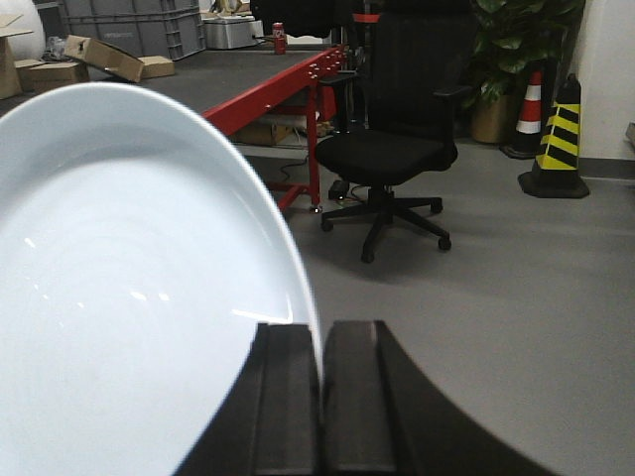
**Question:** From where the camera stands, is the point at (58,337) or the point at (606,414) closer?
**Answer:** The point at (58,337)

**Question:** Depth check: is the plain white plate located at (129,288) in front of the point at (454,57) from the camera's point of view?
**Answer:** Yep

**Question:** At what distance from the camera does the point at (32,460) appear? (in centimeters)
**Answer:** 15.9 centimeters

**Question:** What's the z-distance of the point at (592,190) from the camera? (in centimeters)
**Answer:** 267.8 centimeters

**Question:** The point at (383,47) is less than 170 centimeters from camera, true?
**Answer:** Nope

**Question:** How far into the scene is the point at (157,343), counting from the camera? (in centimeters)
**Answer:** 15.9 centimeters

